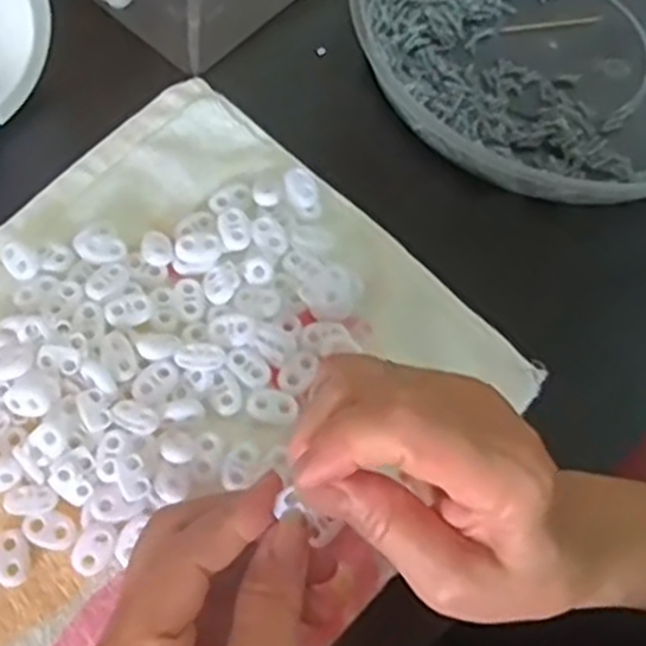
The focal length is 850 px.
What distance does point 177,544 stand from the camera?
27.4 cm

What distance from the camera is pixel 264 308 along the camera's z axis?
388mm

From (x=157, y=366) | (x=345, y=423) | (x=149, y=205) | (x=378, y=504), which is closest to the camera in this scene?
(x=345, y=423)

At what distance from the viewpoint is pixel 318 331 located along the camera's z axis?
394 millimetres

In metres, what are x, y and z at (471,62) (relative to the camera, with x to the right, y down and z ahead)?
(0.080, -0.144, 0.479)

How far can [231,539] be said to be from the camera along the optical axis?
0.275 metres

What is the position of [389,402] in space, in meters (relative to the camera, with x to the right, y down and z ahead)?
(0.018, 0.023, 0.253)

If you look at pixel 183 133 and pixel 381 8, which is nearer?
pixel 183 133

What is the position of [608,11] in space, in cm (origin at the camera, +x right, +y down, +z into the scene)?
(16.3, -18.1, 51.2)

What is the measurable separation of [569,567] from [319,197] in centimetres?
21.2

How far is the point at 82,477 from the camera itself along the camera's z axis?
1.142 ft

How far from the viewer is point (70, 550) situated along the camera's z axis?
13.59 inches

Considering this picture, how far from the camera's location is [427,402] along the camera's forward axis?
0.258 metres

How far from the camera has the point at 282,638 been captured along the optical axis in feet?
0.879

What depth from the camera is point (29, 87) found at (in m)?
0.421

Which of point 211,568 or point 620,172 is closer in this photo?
point 211,568

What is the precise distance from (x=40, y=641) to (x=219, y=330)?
148mm

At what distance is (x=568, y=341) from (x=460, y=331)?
0.319ft

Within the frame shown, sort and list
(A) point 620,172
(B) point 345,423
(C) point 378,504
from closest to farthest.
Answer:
(B) point 345,423
(C) point 378,504
(A) point 620,172

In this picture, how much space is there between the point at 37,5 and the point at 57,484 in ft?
0.770

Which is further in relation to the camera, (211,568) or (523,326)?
(523,326)

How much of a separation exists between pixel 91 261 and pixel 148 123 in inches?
3.50

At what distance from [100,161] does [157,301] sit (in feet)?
0.287
